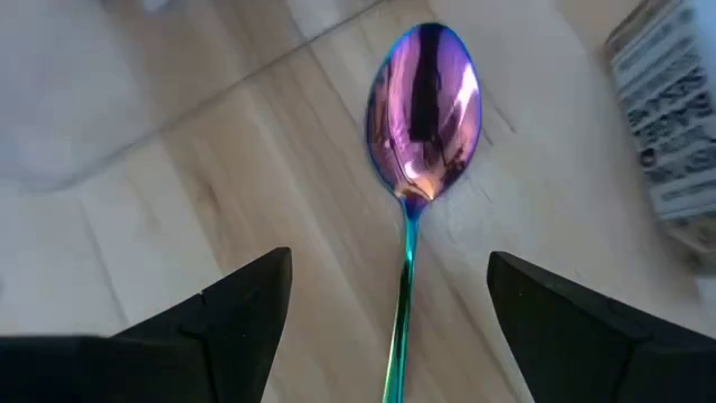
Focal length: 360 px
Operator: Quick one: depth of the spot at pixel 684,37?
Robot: Approximately 10.7cm
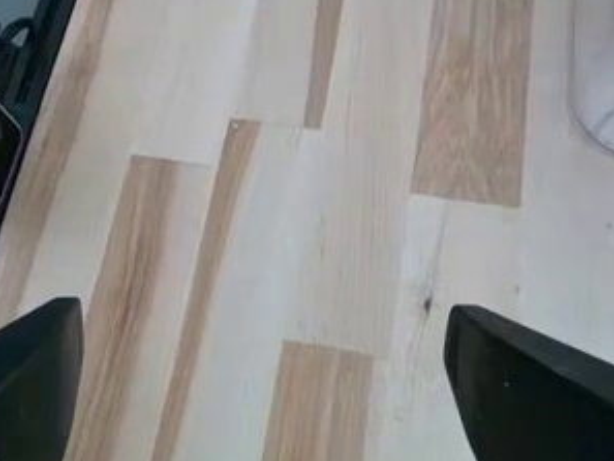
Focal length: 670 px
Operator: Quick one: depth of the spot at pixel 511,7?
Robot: Approximately 34.2cm
